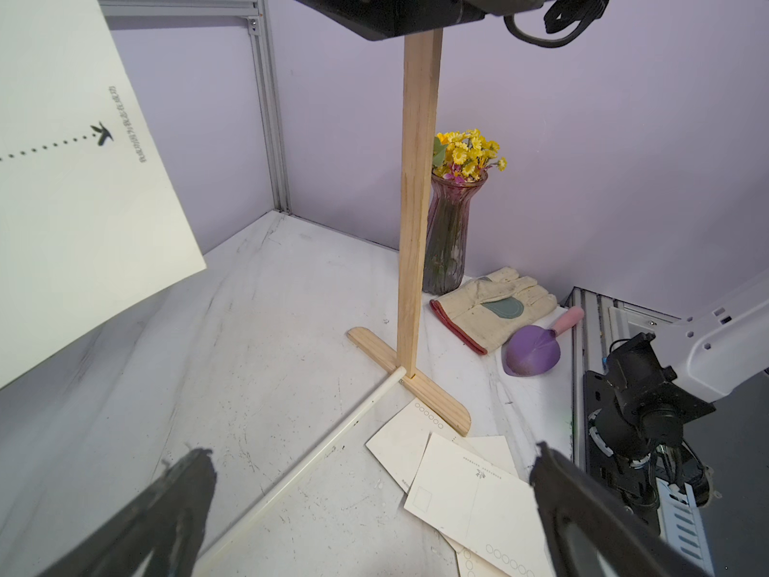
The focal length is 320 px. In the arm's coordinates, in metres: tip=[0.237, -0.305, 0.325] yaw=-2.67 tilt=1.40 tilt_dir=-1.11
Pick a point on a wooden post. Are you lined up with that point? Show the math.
Wooden post: pixel (422, 44)
Spot straight below the gripper: below the picture
Gap right in the picture ≈ 0.028 m
Gap up in the picture ≈ 0.247 m
Picture right, in the arm's axes = (cos(yaw), sin(yaw)) = (cos(-2.67), sin(-2.67)) = (-0.891, -0.454)
Picture up, in the arm's axes = (-sin(yaw), cos(yaw)) = (0.454, -0.891)
Move = gap right × picture right + gap up × picture up = 0.028 × (-0.891, -0.454) + 0.247 × (0.454, -0.891) = (0.087, -0.233) m
Target = tip + move = (0.237, -0.305) + (0.087, -0.233) = (0.324, -0.538) m
Length of the move = √(0.087² + (-0.233)²) = 0.249 m
Lined up (within 0.02 m)? 0.249 ≥ 0.02, so no
